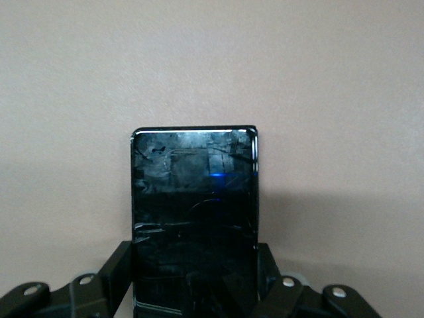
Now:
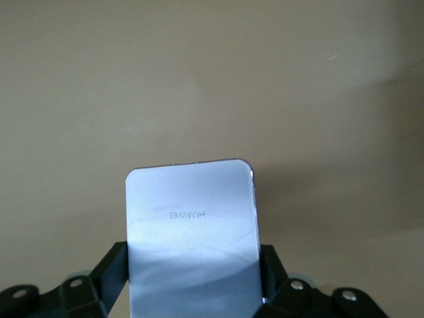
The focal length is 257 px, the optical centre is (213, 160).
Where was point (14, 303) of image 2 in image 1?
on the gripper
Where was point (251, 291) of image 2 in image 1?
moved
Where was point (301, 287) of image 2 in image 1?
on the gripper
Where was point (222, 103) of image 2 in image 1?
[336, 30]
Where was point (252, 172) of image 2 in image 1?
moved
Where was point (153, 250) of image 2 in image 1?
moved
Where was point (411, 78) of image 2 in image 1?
out of view
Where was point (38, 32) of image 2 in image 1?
out of view
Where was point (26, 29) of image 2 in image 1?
out of view
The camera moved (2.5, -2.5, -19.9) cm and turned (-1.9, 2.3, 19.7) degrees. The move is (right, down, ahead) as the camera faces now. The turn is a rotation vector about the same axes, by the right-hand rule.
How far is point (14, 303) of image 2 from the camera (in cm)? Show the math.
Same point in image 1: it moves with the camera, so can't triangulate
Estimated depth ≈ 9.5 cm
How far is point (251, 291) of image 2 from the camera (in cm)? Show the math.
Same point in image 1: it moved, so can't triangulate
Estimated depth ≈ 13.0 cm
